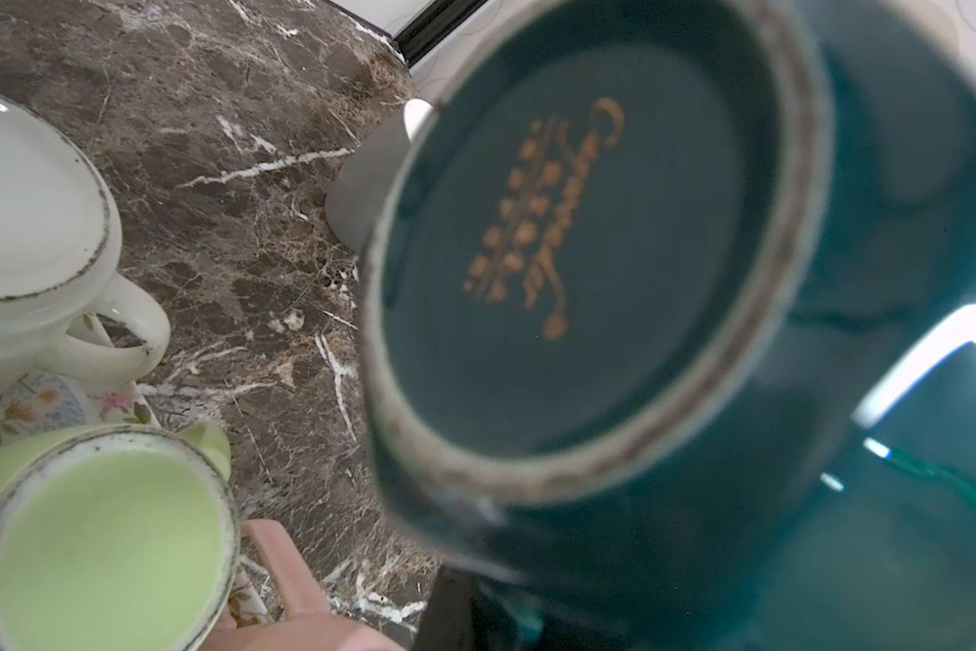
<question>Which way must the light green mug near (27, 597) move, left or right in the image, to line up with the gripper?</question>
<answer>right</answer>
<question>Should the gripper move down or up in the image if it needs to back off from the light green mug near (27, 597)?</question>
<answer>up</answer>
